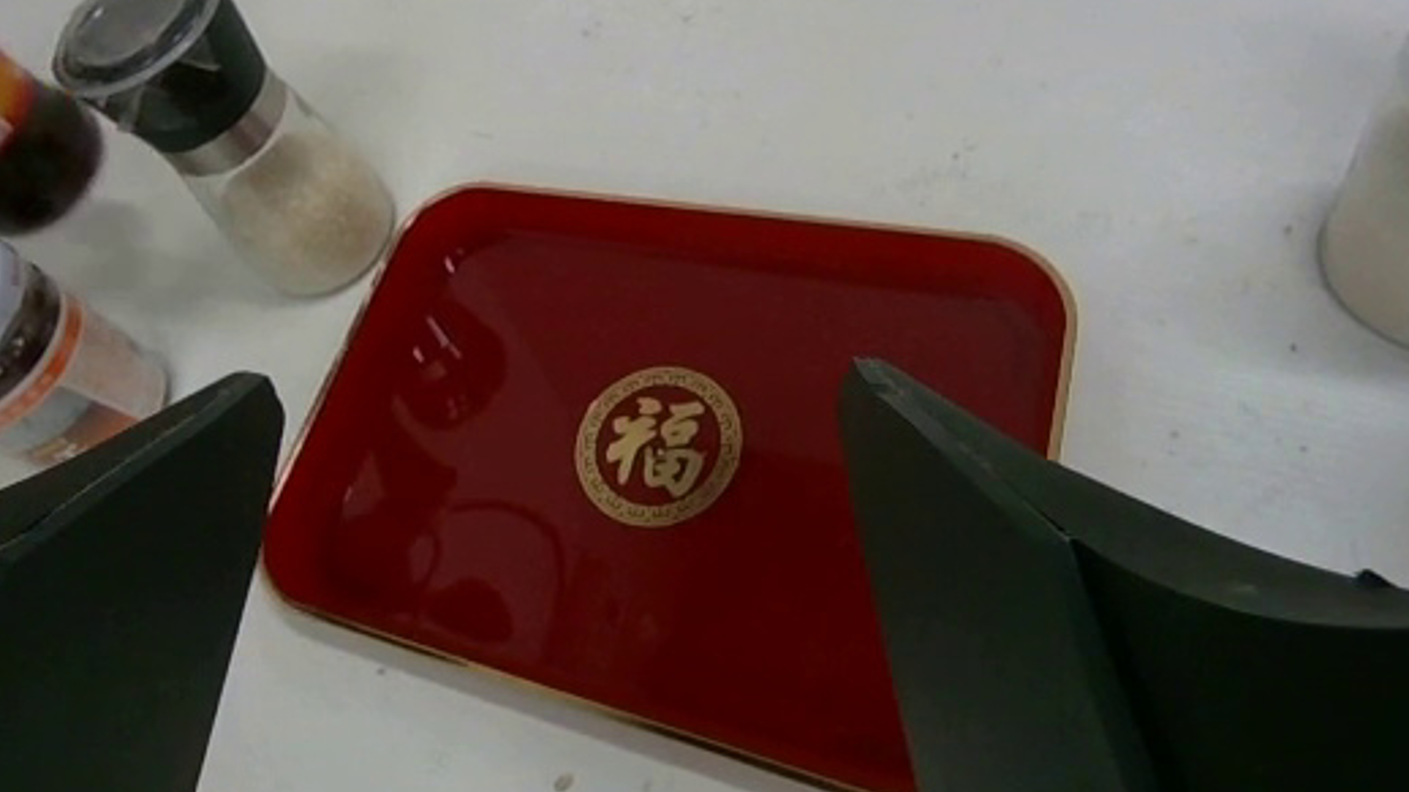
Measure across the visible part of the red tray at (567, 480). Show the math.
Real span ~ 16.3 cm
Edges: (590, 700), (751, 215)
Span in pixels = sqrt((751 - 590)**2 + (700 - 215)**2) = 511 px
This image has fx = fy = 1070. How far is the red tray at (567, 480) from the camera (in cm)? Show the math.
Distance = focal length * real span / span in pixels = 1070 * 16.3 / 511 = 34.1 cm
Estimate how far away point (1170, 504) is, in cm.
29.3
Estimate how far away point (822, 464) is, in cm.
32.6
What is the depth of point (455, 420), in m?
0.376
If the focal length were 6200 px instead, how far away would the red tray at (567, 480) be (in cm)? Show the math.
Distance = focal length * real span / span in pixels = 6200 * 16.3 / 511 = 197.8 cm
